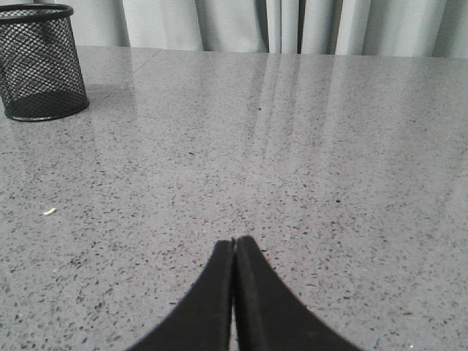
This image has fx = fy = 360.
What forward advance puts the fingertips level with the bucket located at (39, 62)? Roughly 25.5 cm ahead of the tips.
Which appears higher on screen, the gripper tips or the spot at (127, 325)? In the camera image, the gripper tips appear higher than the spot at (127, 325).
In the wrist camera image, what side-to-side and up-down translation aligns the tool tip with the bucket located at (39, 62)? The move is 18.1 cm left and 4.4 cm up.
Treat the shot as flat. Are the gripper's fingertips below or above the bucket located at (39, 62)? In the shot, the gripper's fingertips are below the bucket located at (39, 62).
